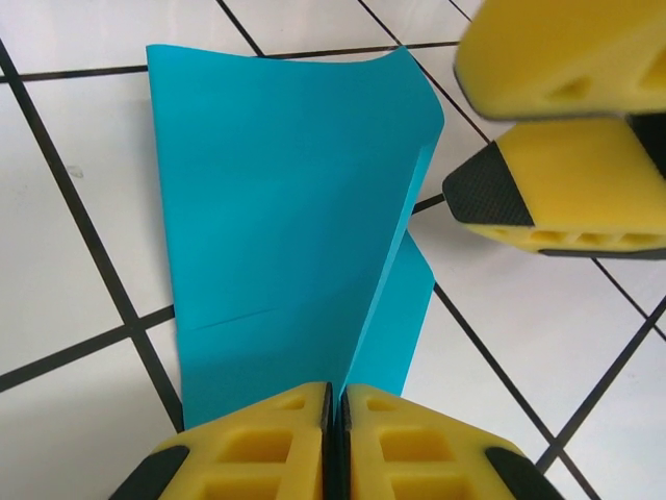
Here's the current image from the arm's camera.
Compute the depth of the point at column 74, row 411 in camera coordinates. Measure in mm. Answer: 97
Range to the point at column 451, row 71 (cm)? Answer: 25.7
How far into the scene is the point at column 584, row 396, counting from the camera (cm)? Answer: 15.6
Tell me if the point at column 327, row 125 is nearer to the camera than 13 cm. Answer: Nope
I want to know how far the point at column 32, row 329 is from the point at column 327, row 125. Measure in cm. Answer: 12.4
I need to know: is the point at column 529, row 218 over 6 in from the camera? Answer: Nope
